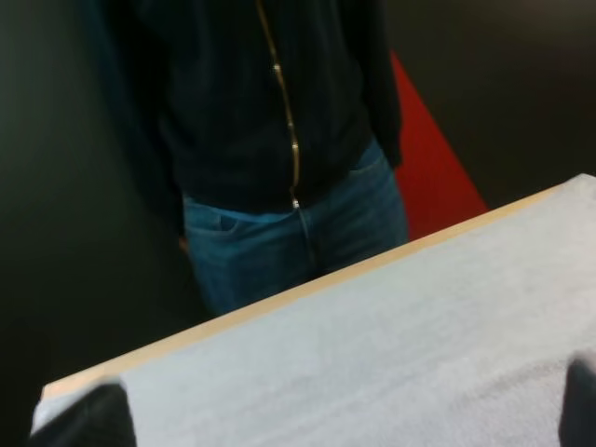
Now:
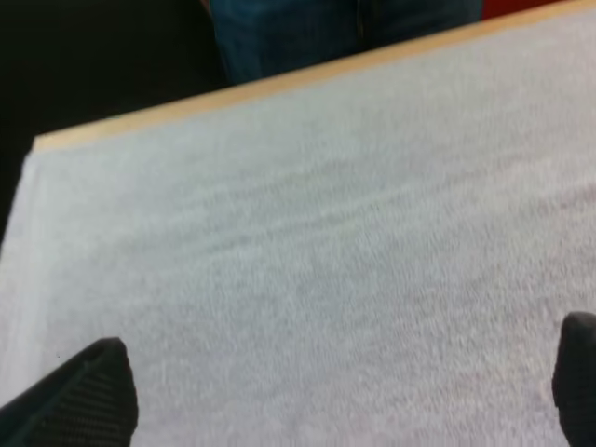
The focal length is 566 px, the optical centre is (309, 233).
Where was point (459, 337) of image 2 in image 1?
out of view
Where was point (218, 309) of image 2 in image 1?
out of view
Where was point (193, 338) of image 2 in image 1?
out of view
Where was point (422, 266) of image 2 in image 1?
out of view
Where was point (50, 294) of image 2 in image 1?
out of view
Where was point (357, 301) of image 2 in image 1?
out of view
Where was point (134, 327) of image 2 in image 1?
out of view
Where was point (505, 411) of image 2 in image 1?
out of view
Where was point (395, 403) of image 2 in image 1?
out of view
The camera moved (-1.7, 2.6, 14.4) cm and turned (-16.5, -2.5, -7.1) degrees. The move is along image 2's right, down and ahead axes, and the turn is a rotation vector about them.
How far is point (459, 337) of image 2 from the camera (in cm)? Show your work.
Same point in image 1: out of view, so can't triangulate
Depth by eye ≈ 30.2 cm
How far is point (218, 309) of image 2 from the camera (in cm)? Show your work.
Same point in image 1: out of view, so can't triangulate
Depth by eye ≈ 33.9 cm
